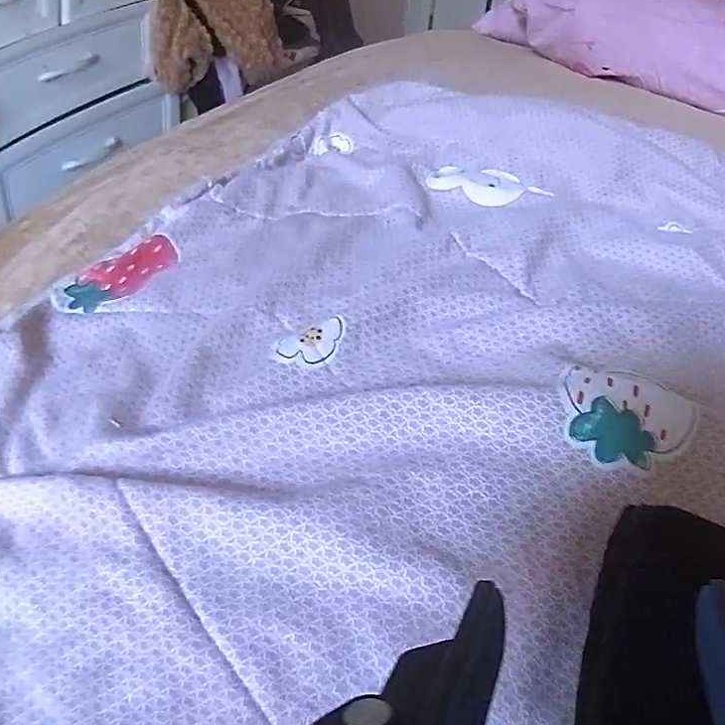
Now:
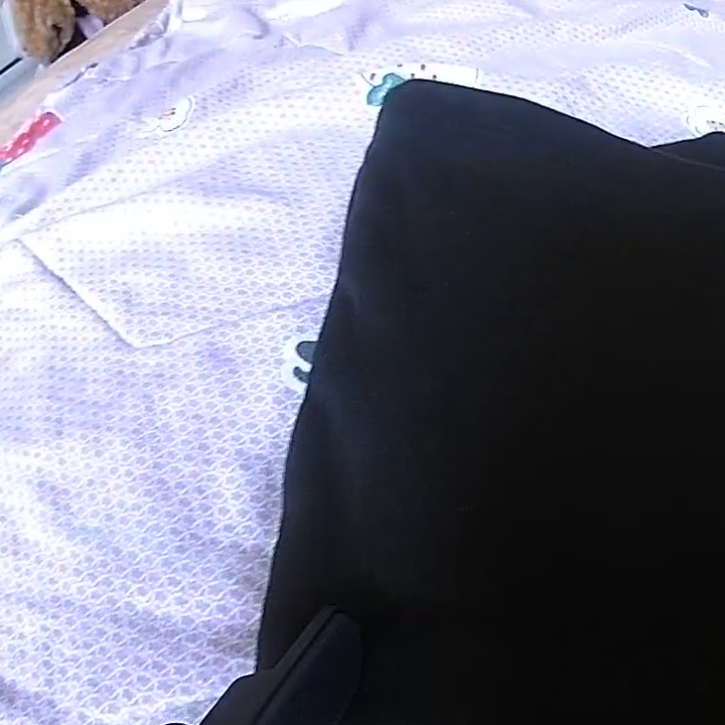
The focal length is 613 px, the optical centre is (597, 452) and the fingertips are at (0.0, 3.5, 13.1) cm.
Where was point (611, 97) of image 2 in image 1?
out of view
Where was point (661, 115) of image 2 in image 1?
out of view
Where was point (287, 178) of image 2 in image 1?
[475, 536]
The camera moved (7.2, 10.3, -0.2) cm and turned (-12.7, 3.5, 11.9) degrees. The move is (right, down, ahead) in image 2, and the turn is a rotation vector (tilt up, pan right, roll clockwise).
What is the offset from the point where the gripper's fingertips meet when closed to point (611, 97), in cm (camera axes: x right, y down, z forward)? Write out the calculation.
In image 1: out of view, so can't triangulate
Depth ~ 27.0 cm
Right of the camera ~ 0.7 cm
Down from the camera ~ -17.8 cm
From the fingertips = (right, down, depth) - fingertips = (0.7, -17.8, 27.0) - (0.0, 3.5, 13.1) = (0.7, -21.3, 13.9) cm
Between the fingers? no
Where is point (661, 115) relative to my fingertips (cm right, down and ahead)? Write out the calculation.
In image 1: out of view, so can't triangulate
Depth ~ 27.4 cm
Right of the camera ~ 3.3 cm
Down from the camera ~ -17.0 cm
From the fingertips = (right, down, depth) - fingertips = (3.3, -17.0, 27.4) - (0.0, 3.5, 13.1) = (3.3, -20.5, 14.3) cm
Between the fingers? no
